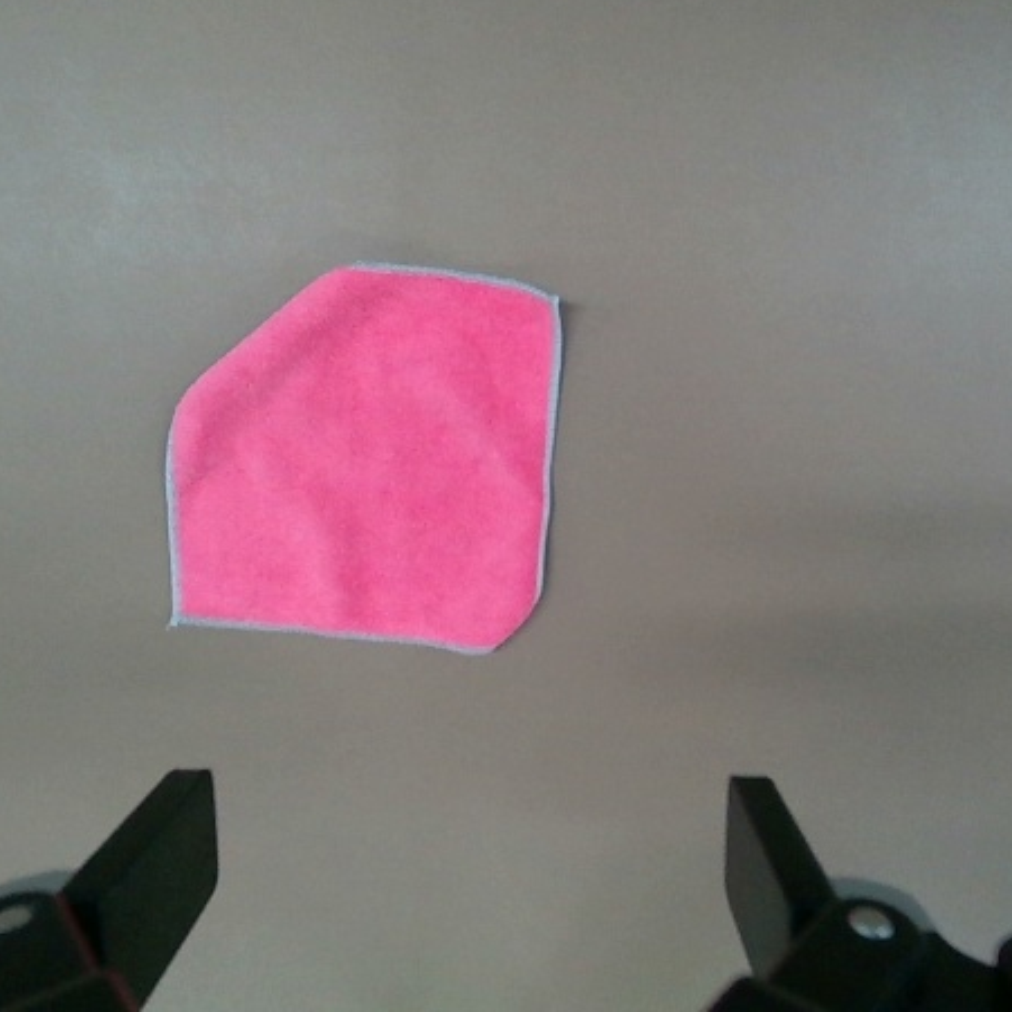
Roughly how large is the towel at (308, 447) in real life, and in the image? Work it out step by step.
Actual span ~ 23.8 cm
Edges: (169, 434), (551, 470)
Span in pixels = sqrt((551 - 169)**2 + (470 - 434)**2) = 384 px
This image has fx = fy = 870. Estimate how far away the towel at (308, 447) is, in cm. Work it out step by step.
Distance = focal length * actual span / span in pixels = 870 * 23.8 / 384 = 53.9 cm
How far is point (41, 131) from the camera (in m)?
0.506
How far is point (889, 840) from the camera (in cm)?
58.4
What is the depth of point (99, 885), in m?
0.113
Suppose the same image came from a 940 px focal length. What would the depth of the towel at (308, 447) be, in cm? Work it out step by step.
Distance = focal length * actual span / span in pixels = 940 * 23.8 / 384 = 58.3 cm
